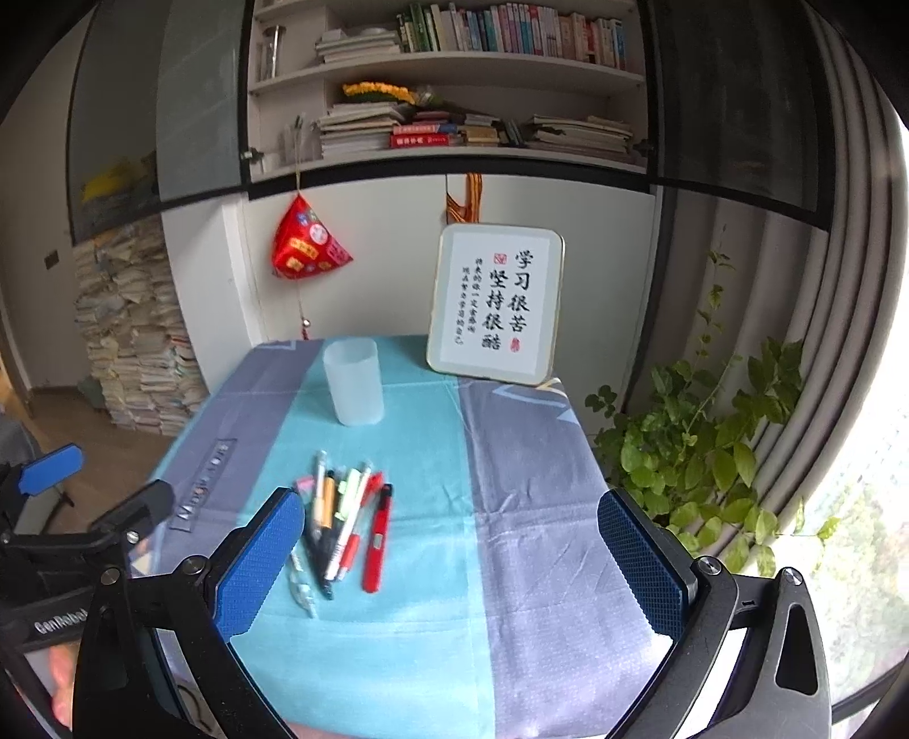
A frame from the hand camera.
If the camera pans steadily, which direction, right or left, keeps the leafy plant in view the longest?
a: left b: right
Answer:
b: right
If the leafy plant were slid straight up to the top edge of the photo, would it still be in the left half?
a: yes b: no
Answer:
b: no
